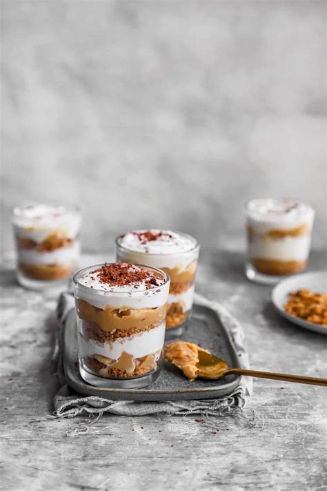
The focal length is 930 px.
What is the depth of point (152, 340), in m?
0.754
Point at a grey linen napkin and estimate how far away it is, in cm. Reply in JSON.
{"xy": [143, 408], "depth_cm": 73.8}
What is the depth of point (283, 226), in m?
1.036
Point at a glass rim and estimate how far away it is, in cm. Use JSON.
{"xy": [117, 292], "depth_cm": 73.0}
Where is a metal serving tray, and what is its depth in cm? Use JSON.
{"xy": [169, 374], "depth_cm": 78.2}
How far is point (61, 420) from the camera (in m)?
0.729
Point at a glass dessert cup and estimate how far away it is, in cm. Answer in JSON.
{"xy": [120, 331], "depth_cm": 73.6}
